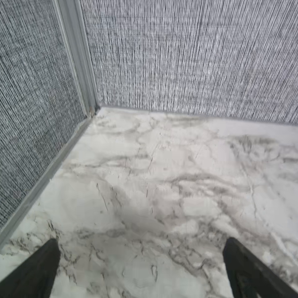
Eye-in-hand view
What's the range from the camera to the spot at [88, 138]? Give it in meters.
Approx. 0.376 m.
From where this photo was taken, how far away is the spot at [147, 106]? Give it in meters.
Approx. 0.504 m.
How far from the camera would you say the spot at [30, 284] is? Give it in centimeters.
Approx. 6.6 cm.
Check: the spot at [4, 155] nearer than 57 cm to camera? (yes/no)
Yes.
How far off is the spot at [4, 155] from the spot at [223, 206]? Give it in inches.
Approx. 14.9 in.
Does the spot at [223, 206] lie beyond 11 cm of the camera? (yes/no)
Yes.
